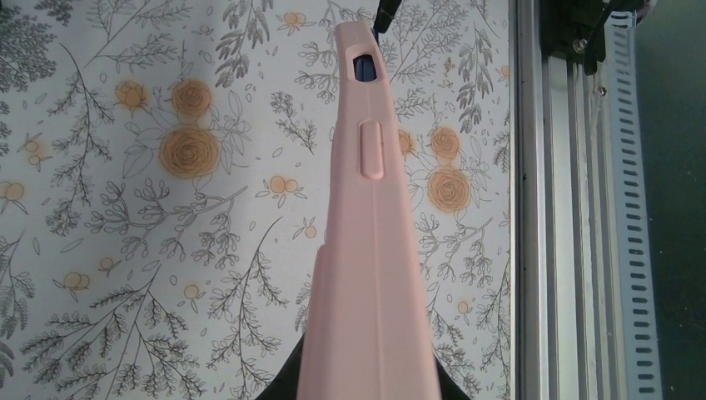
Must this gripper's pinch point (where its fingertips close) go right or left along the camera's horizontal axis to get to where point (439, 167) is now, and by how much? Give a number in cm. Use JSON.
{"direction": "right", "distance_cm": 7.0}

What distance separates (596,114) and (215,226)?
36.9 cm

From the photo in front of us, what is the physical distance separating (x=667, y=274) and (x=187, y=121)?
0.45 metres

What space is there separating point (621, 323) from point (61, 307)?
434 mm

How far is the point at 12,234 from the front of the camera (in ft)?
0.72

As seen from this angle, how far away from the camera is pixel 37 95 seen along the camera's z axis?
23.4 centimetres

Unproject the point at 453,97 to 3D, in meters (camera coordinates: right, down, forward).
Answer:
(0.088, -0.091, 0.320)

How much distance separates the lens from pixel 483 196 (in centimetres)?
31.1

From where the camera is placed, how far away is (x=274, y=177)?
267 millimetres

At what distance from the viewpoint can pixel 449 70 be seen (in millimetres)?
324

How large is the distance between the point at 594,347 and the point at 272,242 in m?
0.29

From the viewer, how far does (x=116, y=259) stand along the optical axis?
0.756 feet

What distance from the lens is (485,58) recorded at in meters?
0.34

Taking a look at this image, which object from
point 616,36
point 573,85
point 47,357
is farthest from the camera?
point 616,36

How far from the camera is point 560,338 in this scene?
305mm

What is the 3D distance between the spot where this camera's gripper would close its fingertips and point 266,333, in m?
0.17

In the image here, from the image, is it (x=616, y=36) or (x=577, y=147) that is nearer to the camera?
(x=577, y=147)

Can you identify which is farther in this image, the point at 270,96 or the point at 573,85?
the point at 573,85

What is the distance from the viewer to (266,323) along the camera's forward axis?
0.814ft

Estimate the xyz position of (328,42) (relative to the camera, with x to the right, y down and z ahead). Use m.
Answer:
(-0.021, -0.129, 0.296)

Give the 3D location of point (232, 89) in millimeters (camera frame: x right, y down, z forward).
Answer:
(-91, -82, 269)

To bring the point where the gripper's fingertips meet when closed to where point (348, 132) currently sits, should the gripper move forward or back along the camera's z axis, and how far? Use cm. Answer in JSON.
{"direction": "back", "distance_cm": 2.6}

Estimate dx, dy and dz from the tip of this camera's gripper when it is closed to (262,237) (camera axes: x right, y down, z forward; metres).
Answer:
(-0.067, -0.007, 0.162)

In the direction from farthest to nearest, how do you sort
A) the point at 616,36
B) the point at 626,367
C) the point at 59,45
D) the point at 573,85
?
the point at 616,36, the point at 573,85, the point at 626,367, the point at 59,45

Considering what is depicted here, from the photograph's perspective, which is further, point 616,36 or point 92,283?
point 616,36

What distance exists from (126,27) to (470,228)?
0.30m

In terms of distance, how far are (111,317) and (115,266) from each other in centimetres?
3.2
